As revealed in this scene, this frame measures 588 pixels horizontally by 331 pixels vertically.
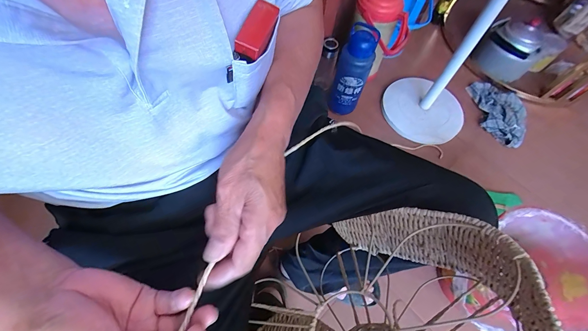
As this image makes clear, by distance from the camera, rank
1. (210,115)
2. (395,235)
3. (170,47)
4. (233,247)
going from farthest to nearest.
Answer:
(395,235) → (210,115) → (233,247) → (170,47)

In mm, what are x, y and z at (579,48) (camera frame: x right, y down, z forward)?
(1313, -538, 1237)

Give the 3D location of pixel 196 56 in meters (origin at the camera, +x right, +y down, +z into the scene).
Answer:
(-0.085, -0.095, 0.235)

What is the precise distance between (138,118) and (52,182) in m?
0.090

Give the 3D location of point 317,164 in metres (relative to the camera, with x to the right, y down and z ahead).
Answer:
(0.036, -0.002, 0.408)

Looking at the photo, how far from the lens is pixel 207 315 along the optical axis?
0.234 meters

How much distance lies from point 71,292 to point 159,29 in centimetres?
22.7

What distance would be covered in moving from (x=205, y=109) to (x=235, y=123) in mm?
43

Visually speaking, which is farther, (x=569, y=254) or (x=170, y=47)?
(x=569, y=254)

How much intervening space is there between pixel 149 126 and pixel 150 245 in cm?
15.9

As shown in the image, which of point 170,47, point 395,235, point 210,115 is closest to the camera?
point 170,47

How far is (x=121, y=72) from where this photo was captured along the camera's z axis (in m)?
0.208

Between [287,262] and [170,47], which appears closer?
[170,47]

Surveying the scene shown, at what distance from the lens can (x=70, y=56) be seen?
0.598ft

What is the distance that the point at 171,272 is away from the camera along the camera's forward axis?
0.326 meters

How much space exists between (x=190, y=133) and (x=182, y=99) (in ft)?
0.126

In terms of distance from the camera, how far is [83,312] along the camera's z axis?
215mm

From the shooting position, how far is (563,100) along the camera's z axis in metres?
1.076

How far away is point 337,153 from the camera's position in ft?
1.279

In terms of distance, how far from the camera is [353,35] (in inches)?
30.29

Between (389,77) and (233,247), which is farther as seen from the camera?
(389,77)

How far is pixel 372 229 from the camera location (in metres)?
0.418

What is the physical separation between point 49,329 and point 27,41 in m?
0.199
